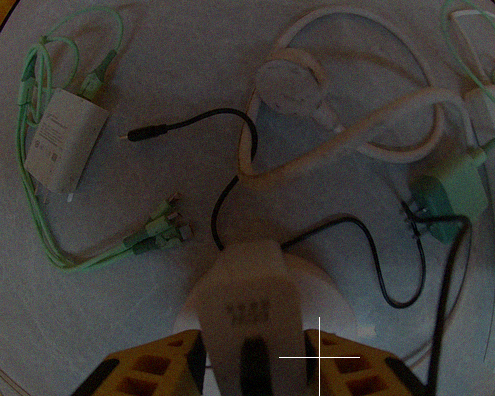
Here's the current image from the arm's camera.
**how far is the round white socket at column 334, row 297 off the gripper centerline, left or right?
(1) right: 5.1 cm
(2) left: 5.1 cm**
(1)

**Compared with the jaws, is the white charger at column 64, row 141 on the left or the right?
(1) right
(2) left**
(2)

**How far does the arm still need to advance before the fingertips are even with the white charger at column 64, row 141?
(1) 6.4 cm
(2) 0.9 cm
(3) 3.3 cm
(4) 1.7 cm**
(1)

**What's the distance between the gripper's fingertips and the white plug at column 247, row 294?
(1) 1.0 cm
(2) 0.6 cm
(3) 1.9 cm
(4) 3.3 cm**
(4)

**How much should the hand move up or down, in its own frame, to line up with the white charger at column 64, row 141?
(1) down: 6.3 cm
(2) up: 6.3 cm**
(2)

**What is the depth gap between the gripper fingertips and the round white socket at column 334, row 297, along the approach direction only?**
2.2 cm

